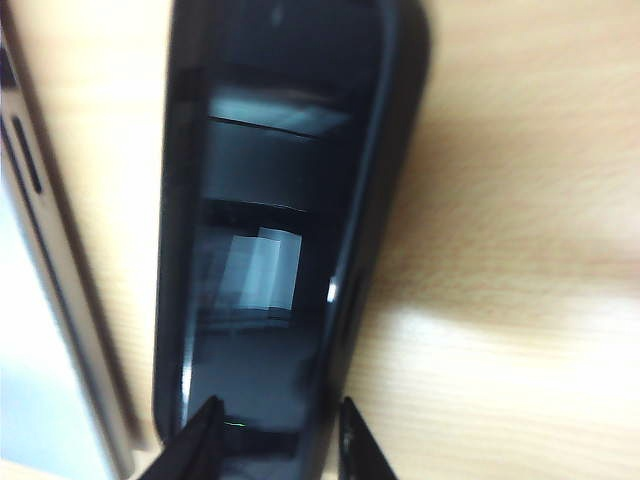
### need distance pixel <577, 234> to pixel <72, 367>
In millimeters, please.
180 millimeters

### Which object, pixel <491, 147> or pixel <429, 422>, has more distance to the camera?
Pixel <429, 422>

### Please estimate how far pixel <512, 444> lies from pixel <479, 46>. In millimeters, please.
111 millimeters

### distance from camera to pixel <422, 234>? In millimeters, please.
124 millimeters

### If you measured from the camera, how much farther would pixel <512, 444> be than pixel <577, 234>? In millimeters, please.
26 millimeters

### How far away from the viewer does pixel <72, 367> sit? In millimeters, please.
177 millimeters

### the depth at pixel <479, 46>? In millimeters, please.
103 millimeters

